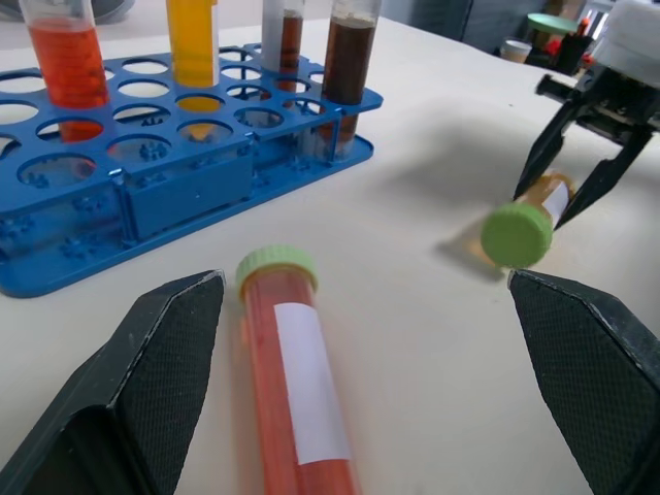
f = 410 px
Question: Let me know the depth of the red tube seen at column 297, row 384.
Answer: 138 millimeters

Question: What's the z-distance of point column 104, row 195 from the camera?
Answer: 207 millimeters

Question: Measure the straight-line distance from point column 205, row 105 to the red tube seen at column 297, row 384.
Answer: 188 millimeters

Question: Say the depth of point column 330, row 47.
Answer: 258 millimeters

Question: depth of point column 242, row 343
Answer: 175 millimeters

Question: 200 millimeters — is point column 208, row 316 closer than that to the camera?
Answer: yep

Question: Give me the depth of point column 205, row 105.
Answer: 252 millimeters

